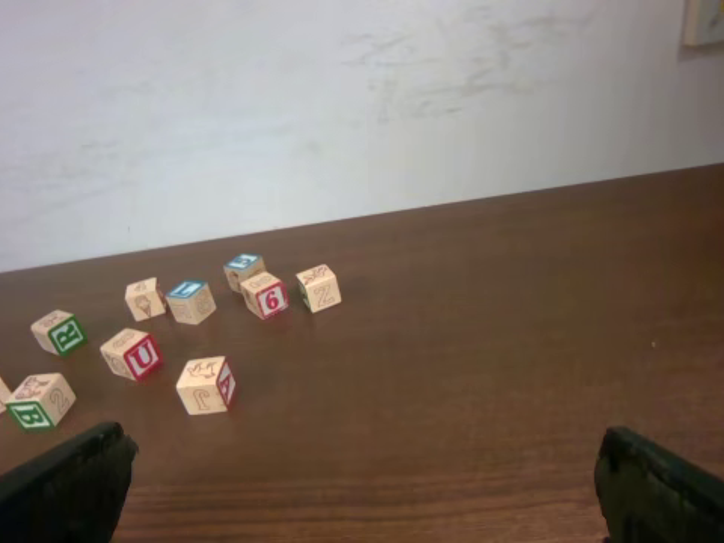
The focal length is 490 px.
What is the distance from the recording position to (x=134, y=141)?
0.592 metres

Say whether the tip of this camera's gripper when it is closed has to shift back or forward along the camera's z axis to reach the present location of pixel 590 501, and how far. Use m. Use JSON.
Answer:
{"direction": "forward", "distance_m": 0.160}

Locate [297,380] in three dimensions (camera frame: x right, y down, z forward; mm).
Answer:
(-49, 84, 379)

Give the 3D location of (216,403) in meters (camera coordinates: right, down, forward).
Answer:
(-0.106, 0.097, 0.358)

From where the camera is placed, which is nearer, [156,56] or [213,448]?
[213,448]

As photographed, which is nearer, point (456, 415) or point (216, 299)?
point (456, 415)

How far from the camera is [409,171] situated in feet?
1.993

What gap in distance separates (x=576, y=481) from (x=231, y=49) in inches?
20.61

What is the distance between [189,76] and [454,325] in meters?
0.409

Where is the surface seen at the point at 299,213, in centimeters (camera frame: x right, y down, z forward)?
(-8.1, -7.6, 63.7)

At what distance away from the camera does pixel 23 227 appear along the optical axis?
25.68 inches

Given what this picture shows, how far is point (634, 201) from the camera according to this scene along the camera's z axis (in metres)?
0.549

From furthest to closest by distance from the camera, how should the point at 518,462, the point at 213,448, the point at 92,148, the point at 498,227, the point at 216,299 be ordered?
the point at 92,148 → the point at 498,227 → the point at 216,299 → the point at 213,448 → the point at 518,462

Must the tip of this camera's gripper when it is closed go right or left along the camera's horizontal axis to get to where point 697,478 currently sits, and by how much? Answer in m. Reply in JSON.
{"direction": "right", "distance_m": 0.049}

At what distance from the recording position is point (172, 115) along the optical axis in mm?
576

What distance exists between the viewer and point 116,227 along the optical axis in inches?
25.61

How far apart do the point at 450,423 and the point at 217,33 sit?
0.469 meters

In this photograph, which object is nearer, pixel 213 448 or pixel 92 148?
pixel 213 448

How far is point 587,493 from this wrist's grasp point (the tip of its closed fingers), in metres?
0.220

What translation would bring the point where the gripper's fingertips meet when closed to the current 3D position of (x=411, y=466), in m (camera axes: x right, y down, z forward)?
(0.030, 0.083, 0.199)

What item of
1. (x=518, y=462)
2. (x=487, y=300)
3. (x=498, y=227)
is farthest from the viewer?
(x=498, y=227)

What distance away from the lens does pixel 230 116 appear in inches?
22.69

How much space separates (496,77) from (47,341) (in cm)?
54.1

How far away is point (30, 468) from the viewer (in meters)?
0.071

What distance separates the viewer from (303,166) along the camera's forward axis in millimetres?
606

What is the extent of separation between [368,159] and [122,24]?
0.308 meters

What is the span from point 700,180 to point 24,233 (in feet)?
2.816
